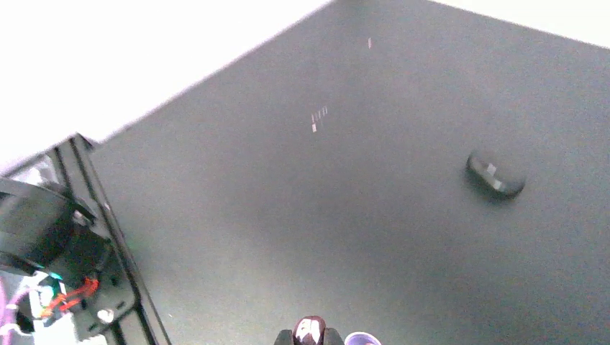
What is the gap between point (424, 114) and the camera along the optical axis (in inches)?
17.76

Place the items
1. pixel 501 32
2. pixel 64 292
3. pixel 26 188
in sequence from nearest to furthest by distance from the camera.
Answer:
pixel 26 188, pixel 64 292, pixel 501 32

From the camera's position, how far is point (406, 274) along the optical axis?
32.3cm

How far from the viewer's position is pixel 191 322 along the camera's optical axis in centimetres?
33.8

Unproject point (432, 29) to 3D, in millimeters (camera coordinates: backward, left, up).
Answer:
(-572, -243, 266)

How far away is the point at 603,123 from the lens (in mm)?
384

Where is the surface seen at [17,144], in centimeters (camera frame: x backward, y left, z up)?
(-55.5, 51.2, 5.3)

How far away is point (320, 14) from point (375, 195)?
48.5cm

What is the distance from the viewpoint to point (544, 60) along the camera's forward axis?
469 millimetres

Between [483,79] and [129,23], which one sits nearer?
[483,79]

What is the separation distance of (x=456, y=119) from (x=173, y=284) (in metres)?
0.428

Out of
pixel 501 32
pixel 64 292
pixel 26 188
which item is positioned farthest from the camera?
pixel 501 32

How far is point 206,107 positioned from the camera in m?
0.564

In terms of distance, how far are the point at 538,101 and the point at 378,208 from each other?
0.277m

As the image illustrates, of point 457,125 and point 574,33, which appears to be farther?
point 574,33

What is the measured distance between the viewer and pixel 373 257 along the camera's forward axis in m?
0.341

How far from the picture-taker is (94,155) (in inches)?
21.53

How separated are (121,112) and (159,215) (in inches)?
11.96

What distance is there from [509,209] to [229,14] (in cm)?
60.4

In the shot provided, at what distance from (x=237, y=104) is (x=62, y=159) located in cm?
33.0

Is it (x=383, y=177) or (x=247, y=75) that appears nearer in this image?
(x=383, y=177)

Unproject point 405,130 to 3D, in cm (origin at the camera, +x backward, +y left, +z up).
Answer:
(-43.9, -14.7, 6.1)

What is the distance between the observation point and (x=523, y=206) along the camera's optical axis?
13.43 inches
